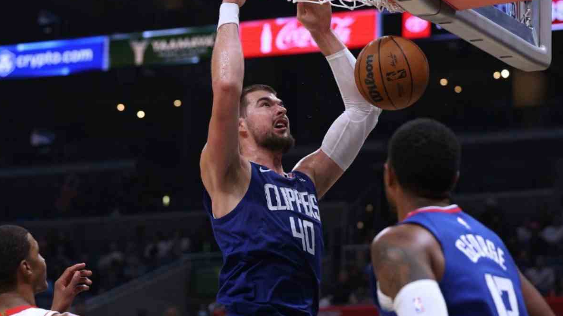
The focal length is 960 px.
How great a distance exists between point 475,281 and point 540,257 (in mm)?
12241

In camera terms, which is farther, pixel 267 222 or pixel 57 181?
pixel 57 181

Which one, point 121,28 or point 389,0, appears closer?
point 389,0

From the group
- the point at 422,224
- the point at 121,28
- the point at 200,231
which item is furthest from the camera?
the point at 121,28

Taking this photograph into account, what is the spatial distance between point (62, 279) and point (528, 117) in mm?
18054

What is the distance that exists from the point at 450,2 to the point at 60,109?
21.1m

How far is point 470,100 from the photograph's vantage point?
885 inches

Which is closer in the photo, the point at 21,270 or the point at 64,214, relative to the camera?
the point at 21,270

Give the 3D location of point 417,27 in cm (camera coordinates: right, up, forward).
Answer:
(190, 182, 1342)

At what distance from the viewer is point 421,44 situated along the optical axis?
17159 millimetres

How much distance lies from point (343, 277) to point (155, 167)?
30.9 ft

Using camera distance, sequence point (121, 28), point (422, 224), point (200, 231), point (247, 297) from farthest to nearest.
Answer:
point (121, 28) → point (200, 231) → point (247, 297) → point (422, 224)

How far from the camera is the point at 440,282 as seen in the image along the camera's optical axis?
2614mm

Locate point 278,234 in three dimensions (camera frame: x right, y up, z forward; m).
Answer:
(-0.01, -0.31, 3.93)

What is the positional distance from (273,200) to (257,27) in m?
10.7

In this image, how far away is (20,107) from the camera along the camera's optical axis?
73.8 feet

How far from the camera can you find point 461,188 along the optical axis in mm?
19794

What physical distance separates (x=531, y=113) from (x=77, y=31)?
9.92 metres

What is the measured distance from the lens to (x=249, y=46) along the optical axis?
47.8 ft

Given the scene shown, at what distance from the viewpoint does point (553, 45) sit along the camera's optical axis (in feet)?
56.2

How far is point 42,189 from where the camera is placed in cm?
2390

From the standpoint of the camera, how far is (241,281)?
390 cm

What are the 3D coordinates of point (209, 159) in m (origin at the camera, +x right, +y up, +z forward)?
(-0.29, -0.01, 3.93)
